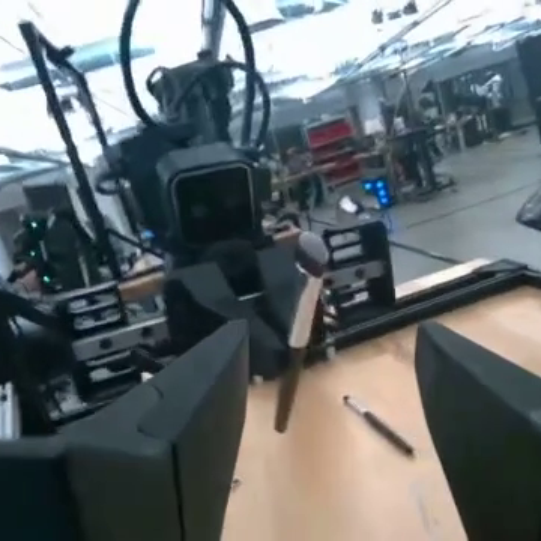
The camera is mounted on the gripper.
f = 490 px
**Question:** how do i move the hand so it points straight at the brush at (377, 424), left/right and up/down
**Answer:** right: 8.2 cm, down: 26.2 cm

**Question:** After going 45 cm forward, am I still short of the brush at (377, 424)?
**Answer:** no

